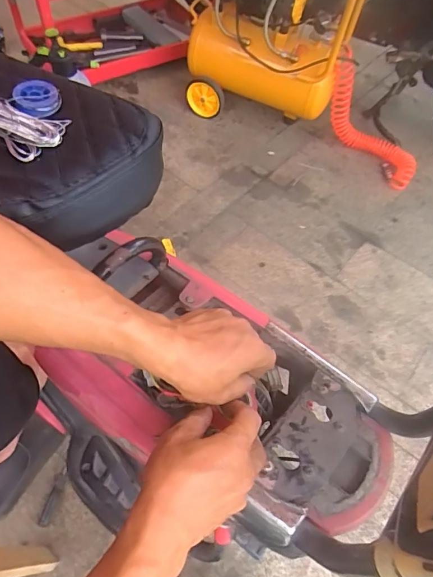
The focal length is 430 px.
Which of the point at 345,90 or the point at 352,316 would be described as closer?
the point at 352,316

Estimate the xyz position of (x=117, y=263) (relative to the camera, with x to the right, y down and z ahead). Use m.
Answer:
(-0.105, -0.026, 0.450)

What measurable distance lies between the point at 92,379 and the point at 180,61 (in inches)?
56.93

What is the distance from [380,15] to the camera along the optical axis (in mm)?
1380

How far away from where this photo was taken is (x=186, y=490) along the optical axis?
0.998 ft

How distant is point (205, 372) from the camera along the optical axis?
0.34 meters

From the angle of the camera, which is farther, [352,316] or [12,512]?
[352,316]

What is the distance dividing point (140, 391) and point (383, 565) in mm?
263

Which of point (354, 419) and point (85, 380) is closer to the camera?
point (354, 419)

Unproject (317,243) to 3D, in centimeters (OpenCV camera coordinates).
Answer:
(29.9, -13.5, 126.2)

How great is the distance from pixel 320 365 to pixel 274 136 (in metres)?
1.25

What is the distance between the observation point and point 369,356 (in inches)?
42.55

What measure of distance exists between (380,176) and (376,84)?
0.51 m

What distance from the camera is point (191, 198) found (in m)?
1.34

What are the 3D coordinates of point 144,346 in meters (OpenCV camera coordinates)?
(-0.053, 0.043, 0.317)

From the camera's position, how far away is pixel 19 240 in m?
0.27

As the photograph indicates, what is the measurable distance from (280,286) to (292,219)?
0.26 metres

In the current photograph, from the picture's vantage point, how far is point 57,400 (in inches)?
24.55

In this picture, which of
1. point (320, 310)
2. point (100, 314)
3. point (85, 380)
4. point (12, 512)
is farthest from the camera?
point (320, 310)

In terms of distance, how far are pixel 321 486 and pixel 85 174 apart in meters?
0.34

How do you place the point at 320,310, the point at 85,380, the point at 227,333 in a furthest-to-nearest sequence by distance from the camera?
the point at 320,310 > the point at 85,380 > the point at 227,333

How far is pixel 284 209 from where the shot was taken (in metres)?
1.33

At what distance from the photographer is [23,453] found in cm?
83.9
